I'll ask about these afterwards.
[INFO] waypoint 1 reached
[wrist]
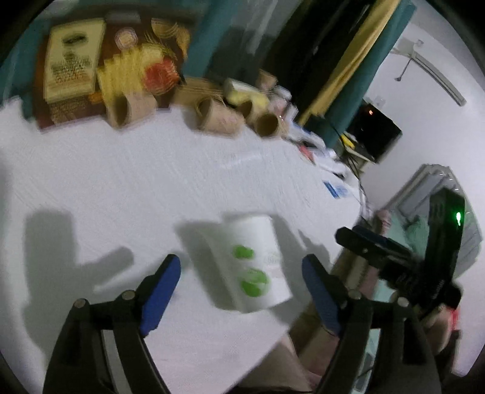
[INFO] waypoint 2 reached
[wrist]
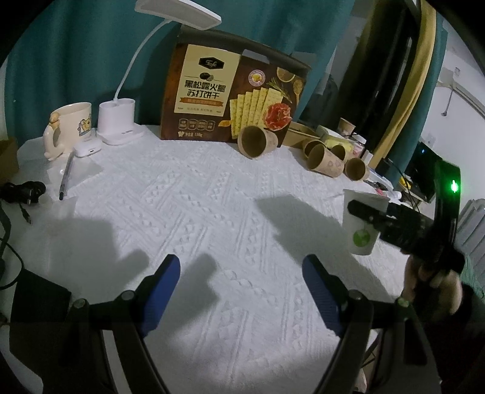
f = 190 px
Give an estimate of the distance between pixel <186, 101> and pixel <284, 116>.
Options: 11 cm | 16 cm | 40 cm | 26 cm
26 cm
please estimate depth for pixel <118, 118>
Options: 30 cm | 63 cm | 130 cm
30 cm
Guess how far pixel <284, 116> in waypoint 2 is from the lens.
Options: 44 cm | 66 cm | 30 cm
44 cm
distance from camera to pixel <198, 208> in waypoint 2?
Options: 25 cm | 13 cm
25 cm
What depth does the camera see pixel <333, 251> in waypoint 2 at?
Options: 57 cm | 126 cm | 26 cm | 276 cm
26 cm
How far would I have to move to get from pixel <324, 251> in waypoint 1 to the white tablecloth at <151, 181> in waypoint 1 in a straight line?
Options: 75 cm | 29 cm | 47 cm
29 cm
